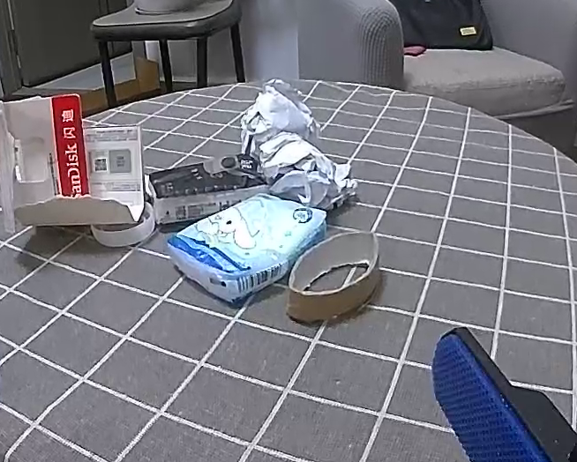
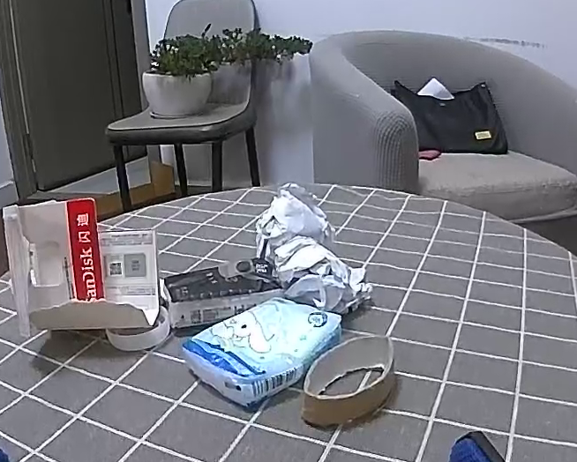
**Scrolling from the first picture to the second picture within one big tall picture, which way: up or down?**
Up

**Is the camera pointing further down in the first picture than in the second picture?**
Yes

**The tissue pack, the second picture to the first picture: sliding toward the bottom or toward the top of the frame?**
Toward the top

